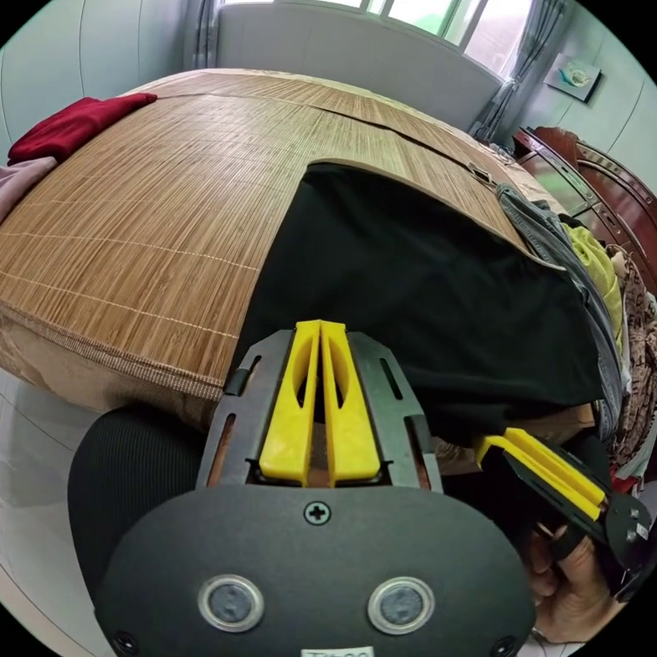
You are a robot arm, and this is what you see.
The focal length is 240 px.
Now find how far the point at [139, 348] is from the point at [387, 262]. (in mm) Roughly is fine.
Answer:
About 283 mm.
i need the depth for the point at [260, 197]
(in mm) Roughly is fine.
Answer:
I'd estimate 298 mm.
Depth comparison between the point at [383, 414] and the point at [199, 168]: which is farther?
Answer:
The point at [199, 168] lies farther out.
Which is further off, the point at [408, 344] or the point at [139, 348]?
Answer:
The point at [408, 344] is farther.
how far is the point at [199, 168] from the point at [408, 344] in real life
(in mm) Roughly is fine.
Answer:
I get 414 mm.
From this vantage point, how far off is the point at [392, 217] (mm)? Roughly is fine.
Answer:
It's roughly 317 mm from the lens.
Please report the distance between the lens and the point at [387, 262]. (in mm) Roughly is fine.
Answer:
Around 282 mm.
